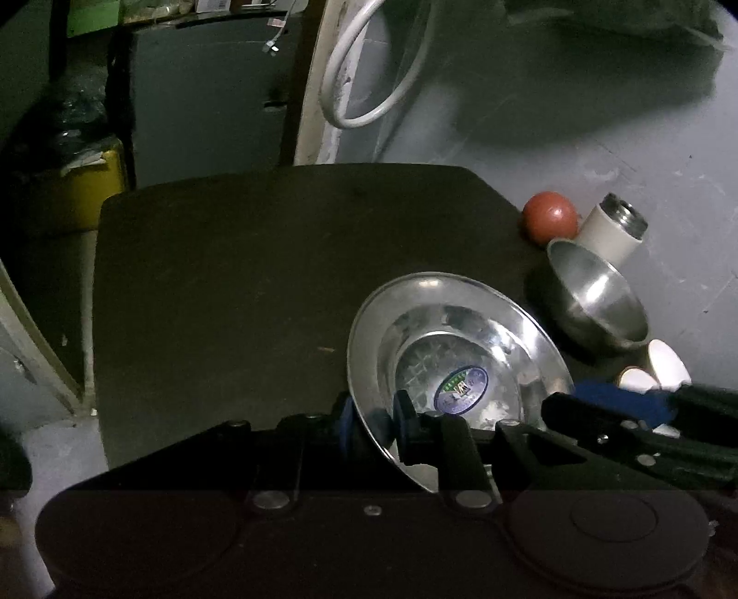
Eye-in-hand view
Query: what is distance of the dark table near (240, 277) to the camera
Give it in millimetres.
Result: roughly 226 mm
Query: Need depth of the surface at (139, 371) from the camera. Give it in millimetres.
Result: roughly 163 mm
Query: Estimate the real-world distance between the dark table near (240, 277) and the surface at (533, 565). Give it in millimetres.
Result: roughly 231 mm
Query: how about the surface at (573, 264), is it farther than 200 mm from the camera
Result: yes
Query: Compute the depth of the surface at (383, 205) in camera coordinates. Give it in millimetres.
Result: roughly 331 mm
